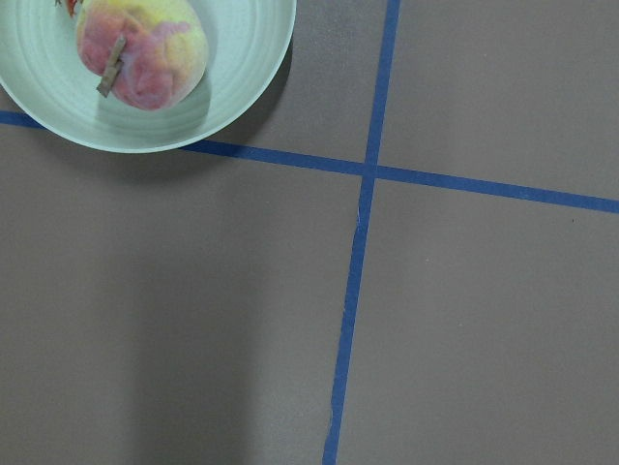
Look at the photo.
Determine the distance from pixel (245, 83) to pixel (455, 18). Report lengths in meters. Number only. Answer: 0.181
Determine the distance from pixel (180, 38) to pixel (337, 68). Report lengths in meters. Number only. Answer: 0.128
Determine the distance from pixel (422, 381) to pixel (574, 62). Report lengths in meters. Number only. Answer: 0.290
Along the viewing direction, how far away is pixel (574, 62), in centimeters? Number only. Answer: 36.8
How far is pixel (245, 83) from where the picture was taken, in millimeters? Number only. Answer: 342
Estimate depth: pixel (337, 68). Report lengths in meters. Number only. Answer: 0.359
